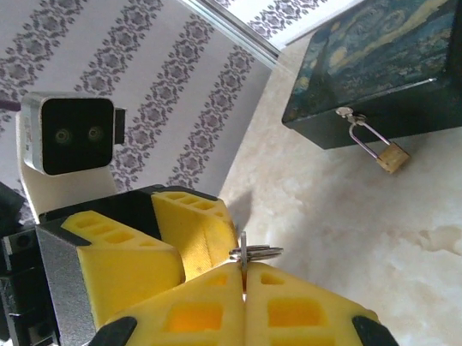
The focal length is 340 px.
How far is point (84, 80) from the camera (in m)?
0.73
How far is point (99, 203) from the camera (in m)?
0.19
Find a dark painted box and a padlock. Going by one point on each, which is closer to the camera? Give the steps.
Dark painted box: pixel (410, 59), depth ≈ 33.2 cm
Padlock: pixel (393, 158), depth ≈ 38.1 cm
Depths: 33.2 < 38.1
Closer: dark painted box
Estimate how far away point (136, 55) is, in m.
0.78
